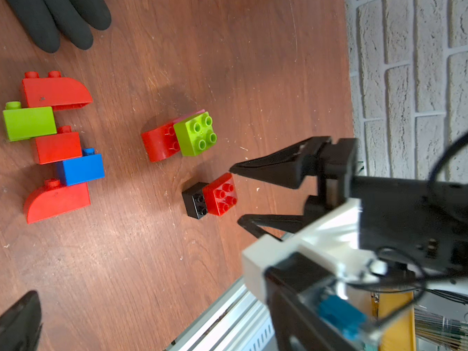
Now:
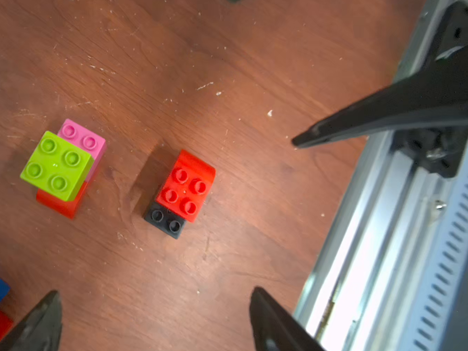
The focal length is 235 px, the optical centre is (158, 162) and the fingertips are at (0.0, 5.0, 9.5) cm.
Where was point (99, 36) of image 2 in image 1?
[220, 73]
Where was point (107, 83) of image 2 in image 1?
[209, 102]
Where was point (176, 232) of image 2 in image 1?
[200, 216]
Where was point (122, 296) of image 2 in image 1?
[146, 231]
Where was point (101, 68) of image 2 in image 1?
[211, 90]
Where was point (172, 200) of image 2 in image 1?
[218, 198]
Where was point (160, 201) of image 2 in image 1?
[207, 192]
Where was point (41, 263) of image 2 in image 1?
[118, 173]
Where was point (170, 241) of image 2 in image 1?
[185, 218]
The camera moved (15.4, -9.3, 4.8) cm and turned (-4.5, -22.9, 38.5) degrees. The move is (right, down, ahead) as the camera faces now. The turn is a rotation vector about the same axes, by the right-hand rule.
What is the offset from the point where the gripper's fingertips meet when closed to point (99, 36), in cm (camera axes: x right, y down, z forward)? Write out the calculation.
Match in image 1: (220, 73)
Lens distortion: small
Corrected for the turn = (220, 73) rotated by (4.5, 22.9, -38.5) degrees = (238, -20)
Parallax in x = 238 - 99 = 139 px
Pixels from centre = 238 - 158 = 80 px
Depth = (focal length * move right - pixels from centre * move ahead) / parallax = (235 * 15.4 - 80 * 4.8) / 139 = (3619 - 384) / 139 = 3235 / 139 = 23.3 cm
Right of the camera ~ -5.8 cm
Down from the camera ~ -11.7 cm
From the fingertips = (right, down, depth) - fingertips = (-5.8, -11.7, 23.3) - (0.0, 5.0, 9.5) = (-5.8, -16.7, 13.8) cm
Is that point where the fingertips would close? no
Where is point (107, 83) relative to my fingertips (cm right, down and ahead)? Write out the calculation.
Match in image 1: (209, 102)
Lens distortion: small
Corrected for the turn = (209, 102) rotated by (4.5, 22.9, -38.5) degrees = (249, 17)
Parallax in x = 249 - 107 = 142 px
Pixels from centre = 249 - 158 = 91 px
Depth = (focal length * move right - pixels from centre * move ahead) / parallax = (235 * 15.4 - 91 * 4.8) / 142 = (3619 - 436.8) / 142 = 3182.2 / 142 = 22.4 cm
Right of the camera ~ -4.8 cm
Down from the camera ~ -7.0 cm
From the fingertips = (right, down, depth) - fingertips = (-4.8, -7.0, 22.4) - (0.0, 5.0, 9.5) = (-4.8, -12.0, 12.9) cm
Is that point where the fingertips would close? no
